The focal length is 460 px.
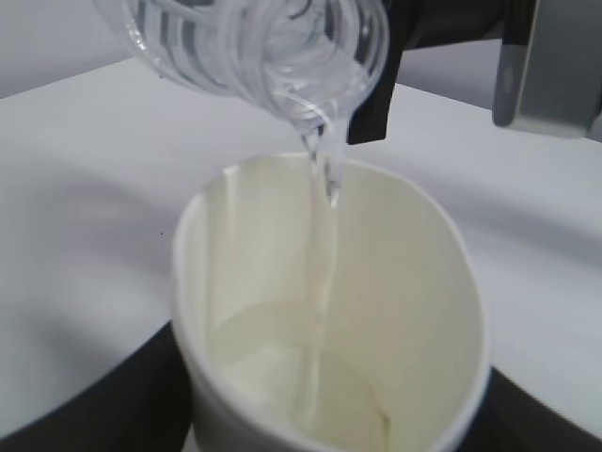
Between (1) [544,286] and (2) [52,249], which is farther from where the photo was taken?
(1) [544,286]

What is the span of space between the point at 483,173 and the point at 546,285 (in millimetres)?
152

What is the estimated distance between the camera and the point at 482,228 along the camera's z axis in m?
0.363

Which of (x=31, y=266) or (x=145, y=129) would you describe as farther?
(x=145, y=129)

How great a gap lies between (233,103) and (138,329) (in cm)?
30.2

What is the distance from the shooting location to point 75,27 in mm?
463

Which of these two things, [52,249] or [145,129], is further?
[145,129]

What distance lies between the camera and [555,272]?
0.330m

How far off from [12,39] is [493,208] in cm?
43.8

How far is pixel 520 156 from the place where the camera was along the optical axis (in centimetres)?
48.7

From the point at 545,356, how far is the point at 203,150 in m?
0.287

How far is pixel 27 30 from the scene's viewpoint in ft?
1.364

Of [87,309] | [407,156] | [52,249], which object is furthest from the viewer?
[407,156]

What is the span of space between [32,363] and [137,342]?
0.147 feet

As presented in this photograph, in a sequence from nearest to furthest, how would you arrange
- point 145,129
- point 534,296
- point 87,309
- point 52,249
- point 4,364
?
point 4,364
point 87,309
point 52,249
point 534,296
point 145,129

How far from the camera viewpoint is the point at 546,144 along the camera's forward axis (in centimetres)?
52.9

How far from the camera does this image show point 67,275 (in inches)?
10.03

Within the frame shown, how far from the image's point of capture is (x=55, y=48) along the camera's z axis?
451 millimetres

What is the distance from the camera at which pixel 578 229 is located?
15.15 inches

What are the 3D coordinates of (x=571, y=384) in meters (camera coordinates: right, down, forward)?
(0.145, 0.093, 0.250)

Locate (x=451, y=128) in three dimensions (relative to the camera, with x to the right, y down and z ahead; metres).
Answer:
(0.170, -0.092, 0.523)

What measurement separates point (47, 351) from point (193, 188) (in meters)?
0.155

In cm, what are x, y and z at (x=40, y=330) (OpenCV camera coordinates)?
(-12.5, 5.8, 22.4)
